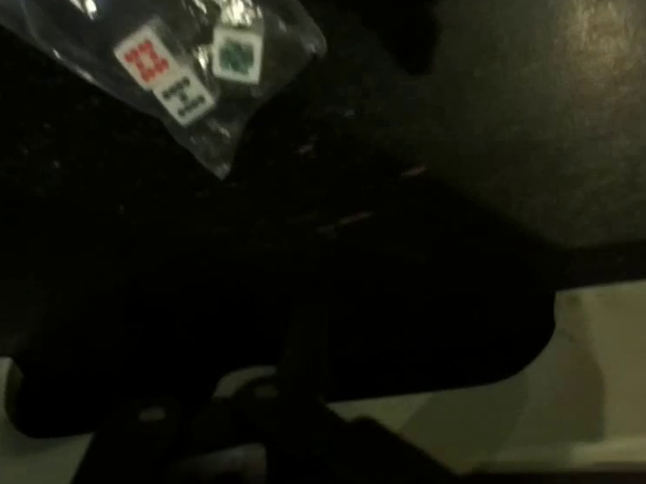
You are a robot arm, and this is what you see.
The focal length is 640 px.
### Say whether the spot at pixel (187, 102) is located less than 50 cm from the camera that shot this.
yes

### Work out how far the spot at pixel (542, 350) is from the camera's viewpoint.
approximately 26.8 cm

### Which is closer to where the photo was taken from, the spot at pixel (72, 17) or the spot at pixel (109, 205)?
the spot at pixel (72, 17)

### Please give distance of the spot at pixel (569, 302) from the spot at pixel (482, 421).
approximately 8.1 cm

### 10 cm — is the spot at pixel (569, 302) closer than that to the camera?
no

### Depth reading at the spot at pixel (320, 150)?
approximately 25.5 cm

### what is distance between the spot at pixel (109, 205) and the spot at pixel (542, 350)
approximately 19.2 cm

